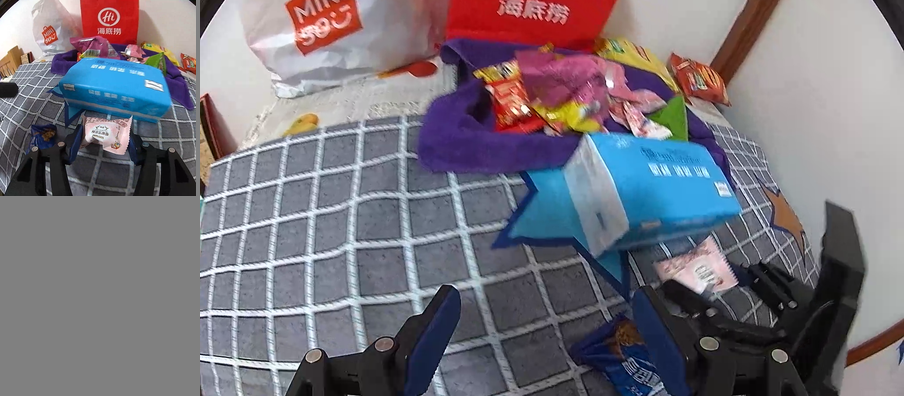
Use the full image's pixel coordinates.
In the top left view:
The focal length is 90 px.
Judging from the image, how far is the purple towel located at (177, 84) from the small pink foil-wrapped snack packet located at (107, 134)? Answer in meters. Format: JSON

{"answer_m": 0.176}

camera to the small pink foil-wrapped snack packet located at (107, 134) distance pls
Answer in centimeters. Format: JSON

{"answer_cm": 9.2}

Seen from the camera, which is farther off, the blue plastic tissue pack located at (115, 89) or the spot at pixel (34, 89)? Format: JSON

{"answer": "spot at pixel (34, 89)"}

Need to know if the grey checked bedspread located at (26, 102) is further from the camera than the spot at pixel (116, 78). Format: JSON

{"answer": true}

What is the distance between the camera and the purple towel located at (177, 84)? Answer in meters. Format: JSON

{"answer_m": 0.140}

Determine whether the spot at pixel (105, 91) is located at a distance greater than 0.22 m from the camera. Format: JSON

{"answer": false}

